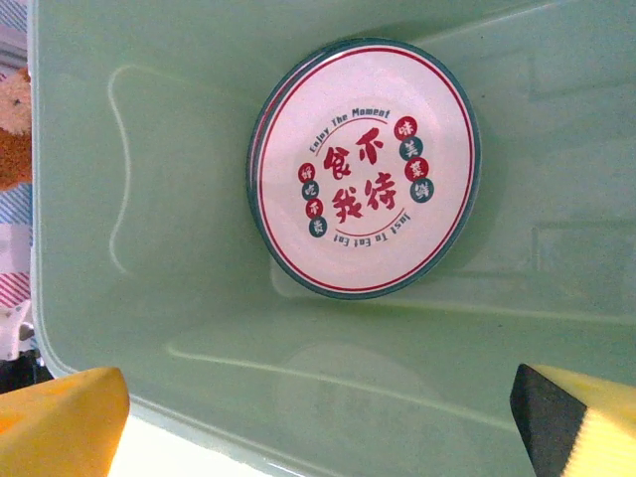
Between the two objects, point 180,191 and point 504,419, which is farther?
point 180,191

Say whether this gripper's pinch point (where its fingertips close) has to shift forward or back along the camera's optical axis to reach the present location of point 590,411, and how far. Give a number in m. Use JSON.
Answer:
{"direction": "back", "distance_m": 0.025}

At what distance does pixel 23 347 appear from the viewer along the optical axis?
0.433 meters

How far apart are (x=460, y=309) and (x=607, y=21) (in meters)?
0.196

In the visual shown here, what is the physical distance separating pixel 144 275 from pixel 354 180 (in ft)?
0.532

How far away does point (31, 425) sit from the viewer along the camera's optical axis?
6.5 cm

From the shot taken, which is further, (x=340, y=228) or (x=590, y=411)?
(x=340, y=228)

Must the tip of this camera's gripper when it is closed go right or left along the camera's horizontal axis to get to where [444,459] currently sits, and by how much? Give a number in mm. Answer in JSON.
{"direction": "right", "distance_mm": 39}

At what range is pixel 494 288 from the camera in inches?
10.37

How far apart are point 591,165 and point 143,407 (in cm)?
27.6

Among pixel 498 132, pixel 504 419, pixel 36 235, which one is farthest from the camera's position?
pixel 498 132

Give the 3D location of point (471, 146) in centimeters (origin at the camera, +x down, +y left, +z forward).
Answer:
(-5.6, -9.4, 23.2)

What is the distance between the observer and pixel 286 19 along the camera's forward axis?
274 mm

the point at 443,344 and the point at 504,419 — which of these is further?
the point at 443,344

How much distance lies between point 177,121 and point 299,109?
0.094 m

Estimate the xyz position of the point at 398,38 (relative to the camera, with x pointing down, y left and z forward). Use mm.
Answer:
(-150, -64, 289)

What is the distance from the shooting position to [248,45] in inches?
11.89

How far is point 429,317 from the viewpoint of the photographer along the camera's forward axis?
0.910 feet

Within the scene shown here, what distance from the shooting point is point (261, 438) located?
0.451ft

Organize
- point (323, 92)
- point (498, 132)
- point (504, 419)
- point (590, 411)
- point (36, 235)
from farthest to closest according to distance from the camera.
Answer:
point (323, 92) → point (498, 132) → point (36, 235) → point (504, 419) → point (590, 411)

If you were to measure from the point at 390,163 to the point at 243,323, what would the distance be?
154 millimetres

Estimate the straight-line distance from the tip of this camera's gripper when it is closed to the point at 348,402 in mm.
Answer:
75

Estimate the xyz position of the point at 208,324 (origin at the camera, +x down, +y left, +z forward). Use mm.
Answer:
(60, 75, 278)

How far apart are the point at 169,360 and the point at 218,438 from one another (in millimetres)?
82

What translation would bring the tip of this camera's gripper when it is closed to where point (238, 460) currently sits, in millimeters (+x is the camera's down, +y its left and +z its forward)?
(43, 28, 44)

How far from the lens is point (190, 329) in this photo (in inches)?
10.39

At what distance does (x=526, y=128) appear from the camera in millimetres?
252
